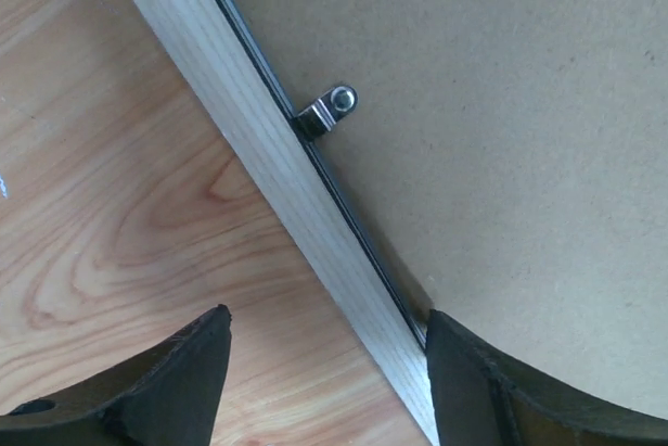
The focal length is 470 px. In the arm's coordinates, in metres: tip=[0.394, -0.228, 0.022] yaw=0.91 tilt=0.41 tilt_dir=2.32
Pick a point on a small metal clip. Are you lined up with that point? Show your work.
Small metal clip: at (333, 105)
Where the gripper would land: (324, 301)
Error right in the image ≈ 0.002 m
Error up in the image ≈ 0.064 m
Image right, in the arm's axes = (cos(yaw), sin(yaw)) = (cos(0.91), sin(0.91)) = (0.614, 0.790)
Image up, in the arm's axes = (-sin(yaw), cos(yaw)) = (-0.790, 0.614)
Move = error right · image right + error up · image up = 0.002 · (0.614, 0.790) + 0.064 · (-0.790, 0.614) = (-0.049, 0.041) m
New position = tip + move = (0.394, -0.228) + (-0.049, 0.041) = (0.345, -0.187) m
Distance to move = √((-0.049)² + 0.041²) = 0.064 m
Lined up (within 0.02 m)? 0.064 ≥ 0.02, so no
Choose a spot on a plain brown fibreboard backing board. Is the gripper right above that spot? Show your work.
Plain brown fibreboard backing board: at (553, 152)
Where the gripper would land: (324, 301)
Error right in the image ≈ 0.068 m
Error up in the image ≈ 0.051 m
Image right, in the arm's axes = (cos(yaw), sin(yaw)) = (cos(0.91), sin(0.91)) = (0.614, 0.790)
Image up, in the arm's axes = (-sin(yaw), cos(yaw)) = (-0.790, 0.614)
Move = error right · image right + error up · image up = 0.068 · (0.614, 0.790) + 0.051 · (-0.790, 0.614) = (0.001, 0.085) m
New position = tip + move = (0.394, -0.228) + (0.001, 0.085) = (0.395, -0.143) m
Distance to move = √(0.001² + 0.085²) = 0.085 m
Lined up (within 0.02 m)? 0.085 ≥ 0.02, so no
